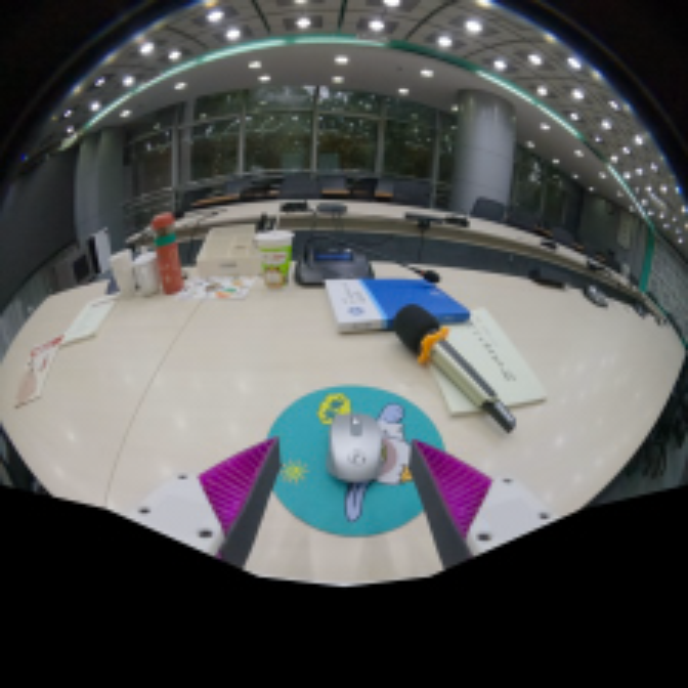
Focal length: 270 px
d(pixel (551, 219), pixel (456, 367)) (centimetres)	874.3
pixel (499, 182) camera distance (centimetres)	294.6
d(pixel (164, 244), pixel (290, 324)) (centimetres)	42.5
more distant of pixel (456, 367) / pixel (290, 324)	pixel (290, 324)
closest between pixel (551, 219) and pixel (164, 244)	pixel (164, 244)
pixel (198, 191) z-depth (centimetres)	360.5
